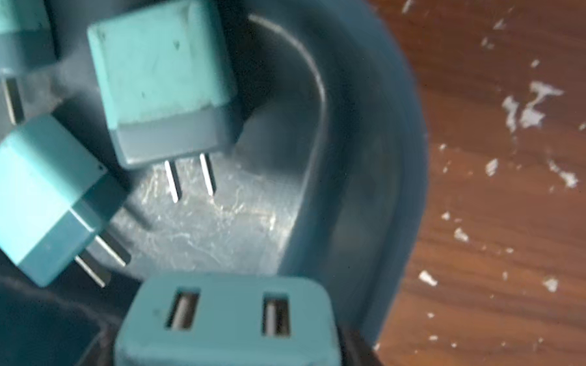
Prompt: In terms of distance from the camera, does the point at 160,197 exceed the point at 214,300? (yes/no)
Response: yes

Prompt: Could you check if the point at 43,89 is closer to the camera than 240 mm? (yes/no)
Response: yes

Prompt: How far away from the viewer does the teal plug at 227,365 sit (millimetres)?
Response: The depth is 78 mm.

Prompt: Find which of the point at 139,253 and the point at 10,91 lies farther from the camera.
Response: The point at 139,253, by depth.

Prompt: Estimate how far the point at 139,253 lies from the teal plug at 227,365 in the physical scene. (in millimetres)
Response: The distance is about 118 mm.

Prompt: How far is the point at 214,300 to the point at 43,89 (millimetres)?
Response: About 114 mm, straight-line.

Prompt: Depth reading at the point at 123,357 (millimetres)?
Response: The point at 123,357 sits about 77 mm away.

